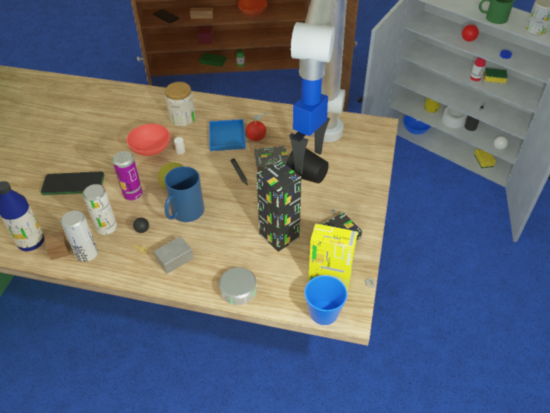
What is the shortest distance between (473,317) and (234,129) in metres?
1.13

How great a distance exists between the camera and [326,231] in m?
1.20

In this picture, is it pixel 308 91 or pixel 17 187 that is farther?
pixel 17 187

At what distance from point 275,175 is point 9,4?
324.2 cm

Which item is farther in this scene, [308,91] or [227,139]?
[227,139]

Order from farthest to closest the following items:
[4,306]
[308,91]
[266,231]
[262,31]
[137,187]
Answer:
[262,31] > [4,306] > [137,187] > [266,231] > [308,91]

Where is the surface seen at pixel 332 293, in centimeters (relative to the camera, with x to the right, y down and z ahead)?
(12.7, 19.3, 125.6)

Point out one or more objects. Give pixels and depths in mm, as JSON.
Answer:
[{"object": "block", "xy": [174, 255], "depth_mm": 1327}, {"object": "ball", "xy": [141, 224], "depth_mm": 1395}]

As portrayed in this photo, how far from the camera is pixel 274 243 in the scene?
137.0 centimetres

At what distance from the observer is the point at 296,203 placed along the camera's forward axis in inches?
51.26

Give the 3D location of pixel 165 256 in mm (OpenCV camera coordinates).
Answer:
(-256, 117, 1324)

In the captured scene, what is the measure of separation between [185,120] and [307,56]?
0.67 m

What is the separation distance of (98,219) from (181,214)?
0.20 metres

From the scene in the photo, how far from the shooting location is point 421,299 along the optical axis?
7.010ft

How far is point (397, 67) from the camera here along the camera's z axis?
2.56 metres

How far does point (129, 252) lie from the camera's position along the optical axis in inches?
54.38

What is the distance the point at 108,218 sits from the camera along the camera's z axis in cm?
138.2

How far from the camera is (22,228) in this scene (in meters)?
1.33
